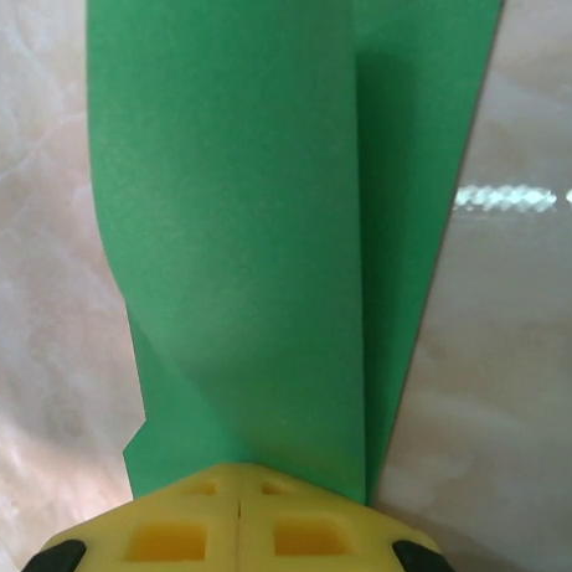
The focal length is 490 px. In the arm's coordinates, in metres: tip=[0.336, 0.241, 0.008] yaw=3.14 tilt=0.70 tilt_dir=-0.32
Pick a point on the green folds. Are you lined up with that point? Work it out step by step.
Green folds: at (251, 223)
Going straight down, the gripper lands at: (249, 482)
Gap right in the picture ≈ 0.005 m
Gap up in the picture ≈ 0.050 m
Picture right, in the arm's axes = (cos(yaw), sin(yaw)) = (cos(3.14), sin(3.14)) = (-1.000, 0.002)
Picture up, in the arm's axes = (-sin(yaw), cos(yaw)) = (-0.002, -1.000)
Move = gap right × picture right + gap up × picture up = 0.005 × (-1.000, 0.002) + 0.050 × (-0.002, -1.000) = (-0.005, -0.050) m
Goal = tip + move = (0.336, 0.241) + (-0.005, -0.050) = (0.331, 0.191) m
Length of the move = √((-0.005)² + (-0.050)²) = 0.050 m
Lined up (within 0.02 m)? 0.050 ≥ 0.02, so no
